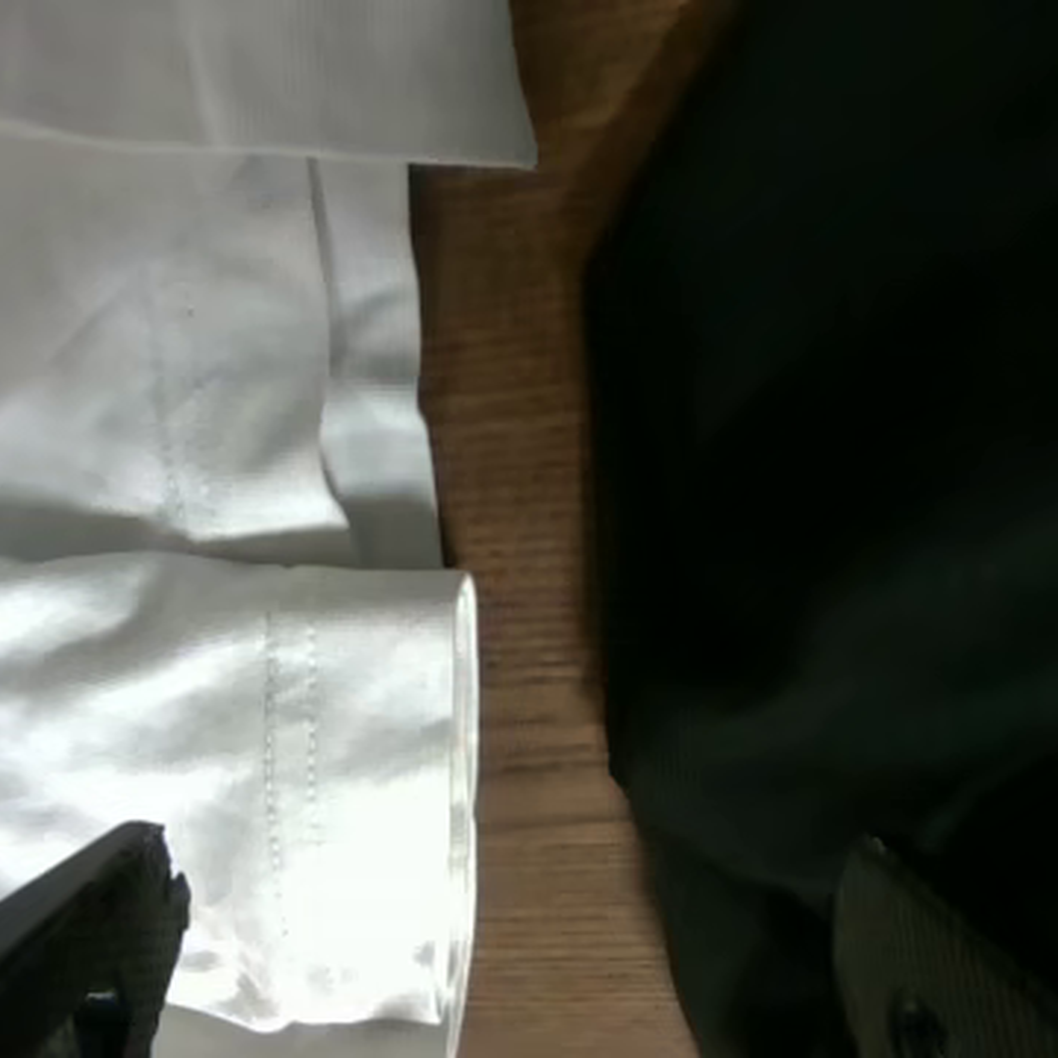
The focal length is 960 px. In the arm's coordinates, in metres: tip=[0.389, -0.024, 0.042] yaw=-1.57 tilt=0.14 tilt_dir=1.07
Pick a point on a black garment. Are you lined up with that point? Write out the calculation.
Black garment: at (1021, 280)
Spot straight below the gripper: (549, 641)
Error right in the picture ≈ 0.053 m
Error up in the picture ≈ 0.055 m
Picture right, in the arm's axes = (cos(yaw), sin(yaw)) = (cos(-1.57), sin(-1.57)) = (0.001, -1.000)
Picture up, in the arm's axes = (-sin(yaw), cos(yaw)) = (1.000, 0.001)
Move = error right · picture right + error up · picture up = 0.053 · (0.001, -1.000) + 0.055 · (1.000, 0.001) = (0.055, -0.053) m
Goal = tip + move = (0.389, -0.024) + (0.055, -0.053) = (0.444, -0.077) m
Distance to move = √(0.055² + (-0.053)²) = 0.076 m
Lined up (within 0.02 m)? 0.076 ≥ 0.02, so no
